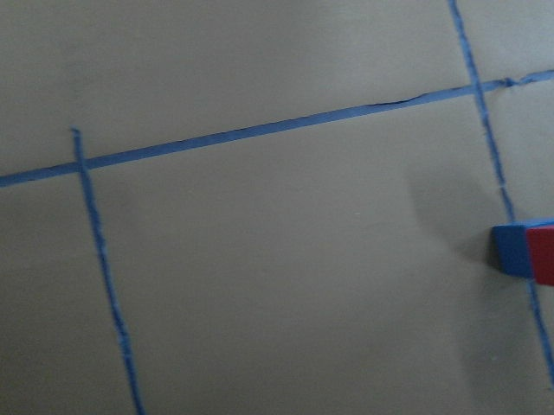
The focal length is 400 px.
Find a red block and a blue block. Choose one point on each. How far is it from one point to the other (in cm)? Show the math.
Red block: pixel (539, 237), depth: about 35.2 cm
Blue block: pixel (511, 239), depth: about 38.4 cm
Offset across the image: about 0.8 cm
Depth offset = 38.4 - 35.2 = 3.2 cm
Total distance = sqrt(offset across the image^2 + depth offset^2) = sqrt(0.8^2 + 3.2^2) = 3.3 cm
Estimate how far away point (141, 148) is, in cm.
38.0
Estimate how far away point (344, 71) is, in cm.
40.1
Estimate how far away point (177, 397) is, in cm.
36.8
